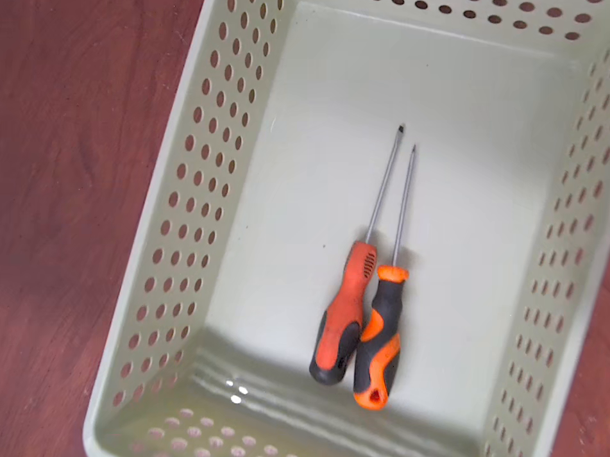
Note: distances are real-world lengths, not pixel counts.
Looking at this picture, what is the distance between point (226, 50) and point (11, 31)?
25.2cm

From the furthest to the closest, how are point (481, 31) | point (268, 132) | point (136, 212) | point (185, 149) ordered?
point (136, 212) → point (268, 132) → point (481, 31) → point (185, 149)

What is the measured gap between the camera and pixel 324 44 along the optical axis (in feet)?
0.99

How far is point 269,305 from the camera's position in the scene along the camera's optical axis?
29.6 cm

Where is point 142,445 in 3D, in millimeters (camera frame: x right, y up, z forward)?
(-85, -109, 234)

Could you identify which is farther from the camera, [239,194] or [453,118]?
[239,194]

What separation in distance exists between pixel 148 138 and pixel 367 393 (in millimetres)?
237

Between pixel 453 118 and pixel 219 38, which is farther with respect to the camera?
pixel 453 118

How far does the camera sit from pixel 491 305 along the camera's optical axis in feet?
0.83

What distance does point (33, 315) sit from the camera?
353 millimetres

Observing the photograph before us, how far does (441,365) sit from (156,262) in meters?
0.18

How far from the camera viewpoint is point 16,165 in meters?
0.38

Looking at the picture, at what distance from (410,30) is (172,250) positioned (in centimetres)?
19.9

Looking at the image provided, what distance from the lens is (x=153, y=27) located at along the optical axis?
355 millimetres

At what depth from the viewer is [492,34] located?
26.3 centimetres

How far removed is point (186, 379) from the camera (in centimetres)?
30.2

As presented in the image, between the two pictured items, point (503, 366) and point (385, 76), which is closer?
point (503, 366)

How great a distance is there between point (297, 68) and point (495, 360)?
0.22 meters

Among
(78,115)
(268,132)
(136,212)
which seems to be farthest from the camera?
(78,115)

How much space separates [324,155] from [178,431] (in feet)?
0.60

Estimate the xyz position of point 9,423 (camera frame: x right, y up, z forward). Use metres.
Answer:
(-0.223, -0.141, 0.347)

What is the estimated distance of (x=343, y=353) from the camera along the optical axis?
0.836 feet

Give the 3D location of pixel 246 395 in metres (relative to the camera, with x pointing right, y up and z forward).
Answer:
(-0.038, -0.106, 0.292)
